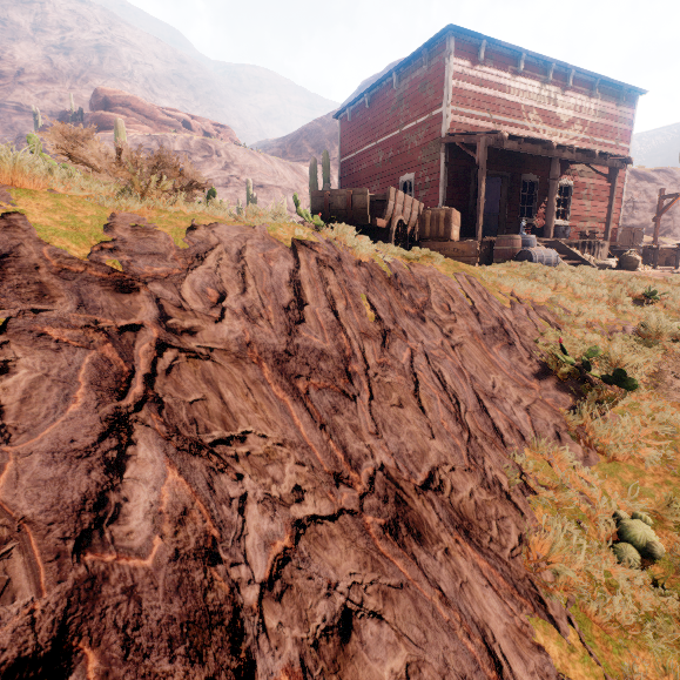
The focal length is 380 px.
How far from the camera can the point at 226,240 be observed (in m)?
3.00

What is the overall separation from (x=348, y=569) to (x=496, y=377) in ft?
9.67

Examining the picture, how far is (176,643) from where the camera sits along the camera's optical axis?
99 cm

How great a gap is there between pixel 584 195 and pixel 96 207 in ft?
58.1

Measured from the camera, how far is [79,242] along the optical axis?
2194mm

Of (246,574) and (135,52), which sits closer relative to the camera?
(246,574)

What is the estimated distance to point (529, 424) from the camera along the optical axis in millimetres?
3671

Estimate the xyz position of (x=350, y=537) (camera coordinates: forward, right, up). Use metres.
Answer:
(1.89, 0.05, -0.97)

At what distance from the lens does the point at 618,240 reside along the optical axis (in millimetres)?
16491

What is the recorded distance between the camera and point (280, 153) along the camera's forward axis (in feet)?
193

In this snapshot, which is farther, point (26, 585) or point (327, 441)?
point (327, 441)

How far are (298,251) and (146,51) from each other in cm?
10179

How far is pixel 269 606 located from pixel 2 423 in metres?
1.05

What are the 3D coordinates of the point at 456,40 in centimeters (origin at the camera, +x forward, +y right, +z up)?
(1120, 358, 922)

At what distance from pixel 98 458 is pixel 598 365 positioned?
548 cm

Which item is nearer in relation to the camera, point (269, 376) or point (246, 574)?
point (246, 574)

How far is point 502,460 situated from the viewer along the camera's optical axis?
312 centimetres

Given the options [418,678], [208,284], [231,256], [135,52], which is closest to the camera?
[418,678]

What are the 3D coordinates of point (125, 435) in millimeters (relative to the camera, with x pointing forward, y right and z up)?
(1383, -775, -341)

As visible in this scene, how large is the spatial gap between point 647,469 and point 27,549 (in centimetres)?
452

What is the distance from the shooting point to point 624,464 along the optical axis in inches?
139

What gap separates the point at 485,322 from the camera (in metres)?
4.88

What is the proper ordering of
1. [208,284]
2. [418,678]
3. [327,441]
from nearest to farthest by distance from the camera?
[418,678] < [327,441] < [208,284]
